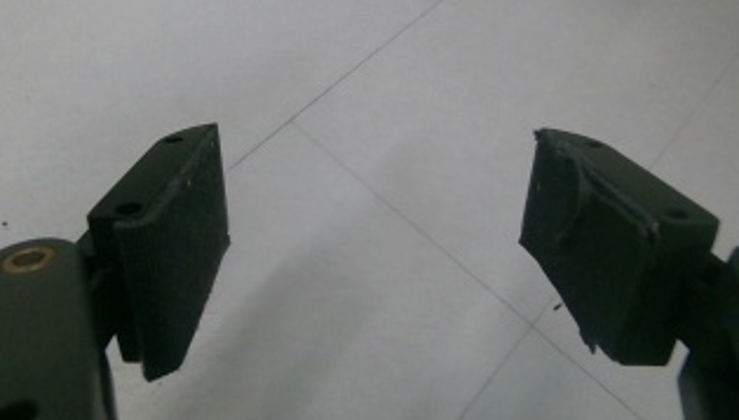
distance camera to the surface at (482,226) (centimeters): 14.7
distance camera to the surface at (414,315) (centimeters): 13.4
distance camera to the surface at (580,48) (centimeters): 18.2
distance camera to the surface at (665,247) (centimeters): 7.6
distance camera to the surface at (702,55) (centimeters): 18.7
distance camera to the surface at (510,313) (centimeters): 13.7
